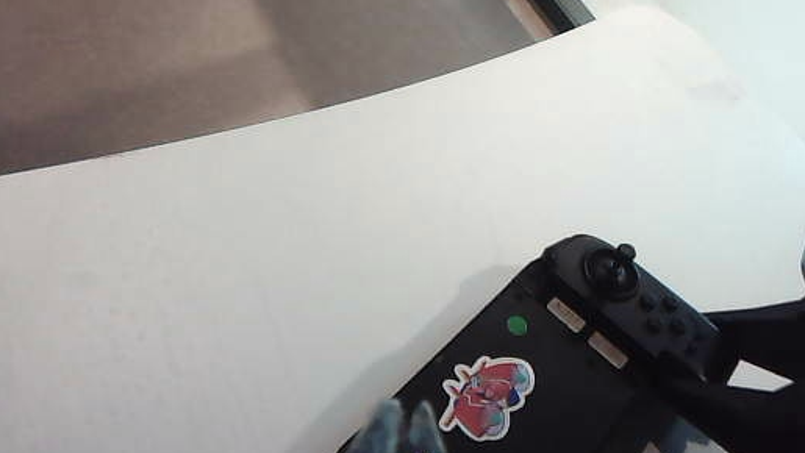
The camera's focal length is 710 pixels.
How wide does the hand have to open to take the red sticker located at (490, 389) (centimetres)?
3.5cm
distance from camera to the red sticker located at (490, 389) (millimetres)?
317mm
